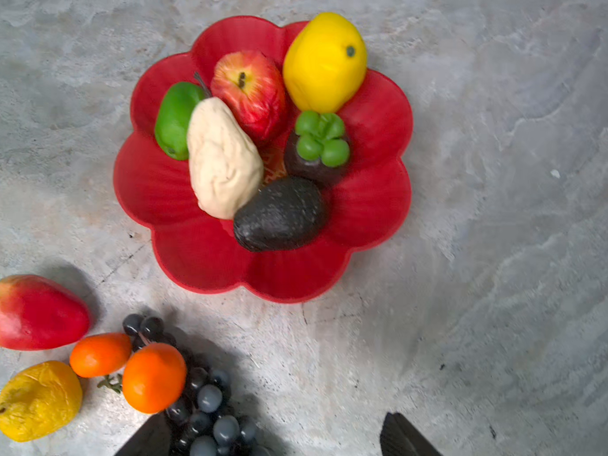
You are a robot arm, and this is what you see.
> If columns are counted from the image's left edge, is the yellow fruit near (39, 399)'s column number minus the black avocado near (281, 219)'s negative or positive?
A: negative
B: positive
A
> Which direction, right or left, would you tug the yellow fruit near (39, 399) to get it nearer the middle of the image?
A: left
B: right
B
